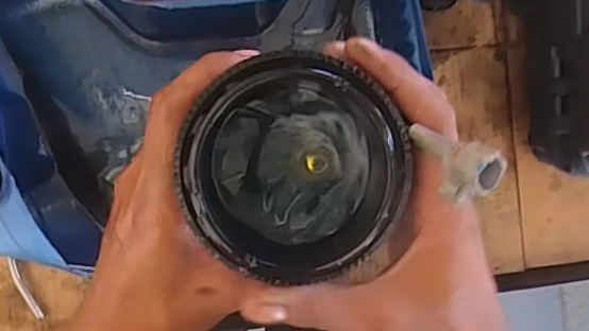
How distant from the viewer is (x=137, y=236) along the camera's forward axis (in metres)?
0.284

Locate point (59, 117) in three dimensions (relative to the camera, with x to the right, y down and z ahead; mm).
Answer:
(-189, -39, 482)

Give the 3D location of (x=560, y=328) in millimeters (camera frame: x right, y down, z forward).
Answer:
(631, 387, 1425)

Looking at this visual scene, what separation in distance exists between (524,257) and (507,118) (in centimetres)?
12.0

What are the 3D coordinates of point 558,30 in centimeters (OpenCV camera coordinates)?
(19.1, -9.8, 43.5)

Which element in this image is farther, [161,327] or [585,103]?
[585,103]

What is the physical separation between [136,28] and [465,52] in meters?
0.266

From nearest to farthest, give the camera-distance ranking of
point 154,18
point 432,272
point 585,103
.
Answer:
point 432,272 < point 585,103 < point 154,18

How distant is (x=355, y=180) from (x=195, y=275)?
0.299ft

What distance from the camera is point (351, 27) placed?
48.2 cm

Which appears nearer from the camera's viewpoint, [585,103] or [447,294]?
[447,294]

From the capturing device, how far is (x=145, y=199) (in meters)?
0.279

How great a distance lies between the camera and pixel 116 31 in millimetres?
459

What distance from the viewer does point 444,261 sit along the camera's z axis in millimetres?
276

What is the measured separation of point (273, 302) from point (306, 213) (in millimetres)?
45

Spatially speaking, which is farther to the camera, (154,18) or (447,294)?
(154,18)

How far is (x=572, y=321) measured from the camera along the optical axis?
1.430m

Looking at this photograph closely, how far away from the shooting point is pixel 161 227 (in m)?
0.280

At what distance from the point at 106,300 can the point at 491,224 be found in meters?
0.337

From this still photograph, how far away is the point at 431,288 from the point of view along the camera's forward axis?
10.96 inches

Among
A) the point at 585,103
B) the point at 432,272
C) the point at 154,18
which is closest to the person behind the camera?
the point at 432,272

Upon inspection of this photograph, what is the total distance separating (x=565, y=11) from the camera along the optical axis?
16.77 inches

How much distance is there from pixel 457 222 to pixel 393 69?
75 millimetres
